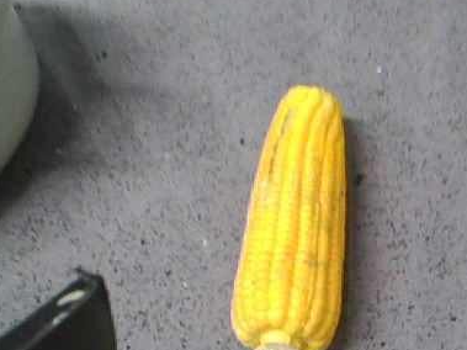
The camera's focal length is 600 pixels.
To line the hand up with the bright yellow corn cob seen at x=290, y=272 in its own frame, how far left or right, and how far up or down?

0.9 cm to the left / 7.3 cm down

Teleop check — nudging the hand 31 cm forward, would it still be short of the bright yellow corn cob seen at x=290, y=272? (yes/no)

no

